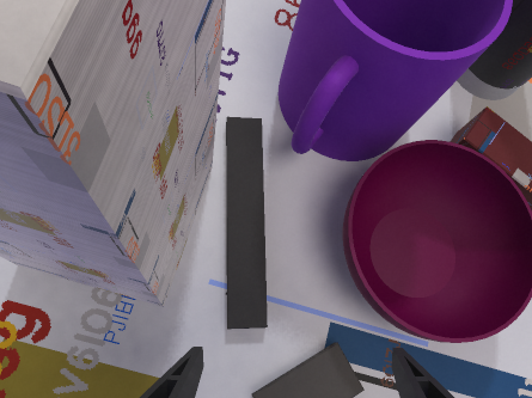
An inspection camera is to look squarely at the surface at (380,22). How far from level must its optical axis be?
1°.

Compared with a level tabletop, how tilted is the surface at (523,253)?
80°.

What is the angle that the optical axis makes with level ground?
70°.

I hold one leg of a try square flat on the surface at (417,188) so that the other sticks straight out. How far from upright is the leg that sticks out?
43°.

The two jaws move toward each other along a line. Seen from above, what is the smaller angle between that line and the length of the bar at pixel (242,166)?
87°.

